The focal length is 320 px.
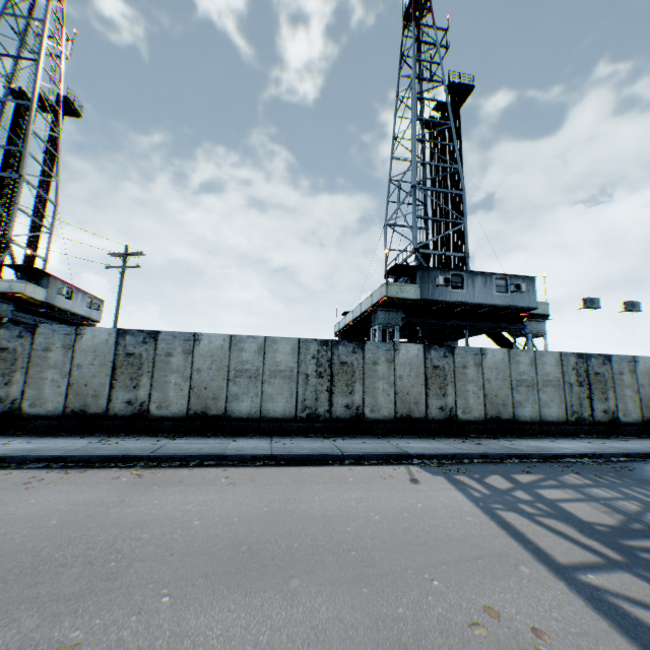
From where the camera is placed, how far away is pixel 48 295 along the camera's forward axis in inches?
802

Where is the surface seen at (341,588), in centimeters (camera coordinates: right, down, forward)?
(17, 262, 323)

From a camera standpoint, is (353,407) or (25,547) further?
(353,407)

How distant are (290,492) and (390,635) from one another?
3646mm

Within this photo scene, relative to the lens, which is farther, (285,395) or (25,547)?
(285,395)

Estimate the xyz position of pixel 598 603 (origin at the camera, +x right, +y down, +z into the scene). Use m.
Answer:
(2.63, 2.68, 3.12)

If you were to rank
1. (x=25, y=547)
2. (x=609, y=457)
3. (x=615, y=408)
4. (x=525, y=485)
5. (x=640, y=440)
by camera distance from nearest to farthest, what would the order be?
(x=25, y=547) < (x=525, y=485) < (x=609, y=457) < (x=640, y=440) < (x=615, y=408)

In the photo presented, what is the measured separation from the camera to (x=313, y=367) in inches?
467

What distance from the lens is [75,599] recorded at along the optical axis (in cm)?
296

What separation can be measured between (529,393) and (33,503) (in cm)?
1518

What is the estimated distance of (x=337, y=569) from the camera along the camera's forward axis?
3570 mm

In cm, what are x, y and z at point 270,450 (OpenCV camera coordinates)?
(-146, 336, 872)

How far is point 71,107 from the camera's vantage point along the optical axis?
94.0ft

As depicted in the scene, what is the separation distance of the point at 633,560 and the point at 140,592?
220 inches

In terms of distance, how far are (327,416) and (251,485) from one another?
5.52 m

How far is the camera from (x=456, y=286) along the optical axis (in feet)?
57.6

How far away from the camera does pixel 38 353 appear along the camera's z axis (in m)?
10.4

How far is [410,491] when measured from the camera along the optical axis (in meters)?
6.32

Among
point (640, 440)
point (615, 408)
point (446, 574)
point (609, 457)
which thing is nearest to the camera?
point (446, 574)

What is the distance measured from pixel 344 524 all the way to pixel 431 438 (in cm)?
785

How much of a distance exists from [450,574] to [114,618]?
325 centimetres

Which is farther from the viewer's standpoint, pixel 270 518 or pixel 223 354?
pixel 223 354

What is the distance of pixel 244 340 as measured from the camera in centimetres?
1160
